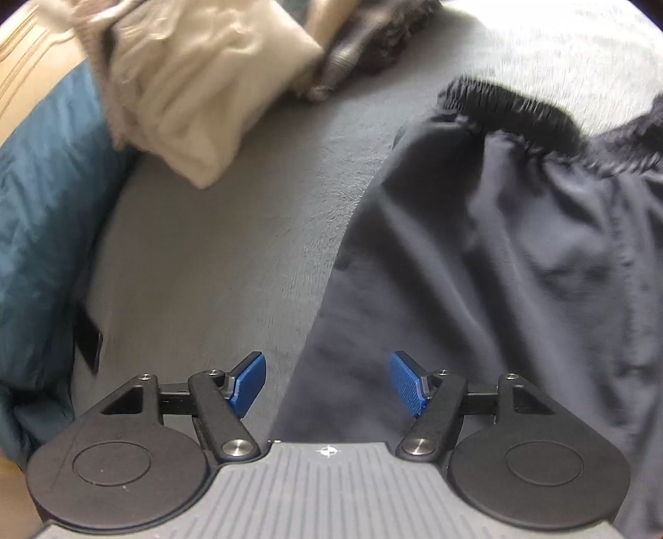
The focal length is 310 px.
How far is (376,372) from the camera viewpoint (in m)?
0.175

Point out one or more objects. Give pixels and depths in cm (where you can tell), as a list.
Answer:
- dark crumpled garment (364, 37): 22.6 cm
- teal pillow (45, 207)
- blanket (232, 248): 26.9 cm
- black elastic waistband (513, 112): 13.9 cm
- cream garment (199, 91): 24.1 cm

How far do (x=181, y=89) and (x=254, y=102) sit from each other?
7.9 cm

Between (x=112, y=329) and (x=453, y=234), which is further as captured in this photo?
(x=112, y=329)

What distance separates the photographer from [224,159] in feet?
1.001

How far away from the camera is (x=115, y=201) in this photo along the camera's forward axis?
1.554 ft

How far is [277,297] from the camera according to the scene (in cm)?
22.9

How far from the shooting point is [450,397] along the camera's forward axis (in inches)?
2.98

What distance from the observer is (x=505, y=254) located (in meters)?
0.141

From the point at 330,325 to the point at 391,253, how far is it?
6.0 centimetres

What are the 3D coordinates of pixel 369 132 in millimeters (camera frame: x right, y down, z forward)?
(34, -126, 232)

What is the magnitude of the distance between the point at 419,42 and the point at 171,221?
0.352 meters

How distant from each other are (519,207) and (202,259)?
0.892ft

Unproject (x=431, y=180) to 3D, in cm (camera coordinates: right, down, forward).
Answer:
(6.1, -6.1, 16.8)

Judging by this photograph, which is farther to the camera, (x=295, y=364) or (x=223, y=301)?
(x=223, y=301)

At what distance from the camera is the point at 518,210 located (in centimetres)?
14.2

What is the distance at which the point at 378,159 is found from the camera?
0.722ft

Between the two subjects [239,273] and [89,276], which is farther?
[89,276]
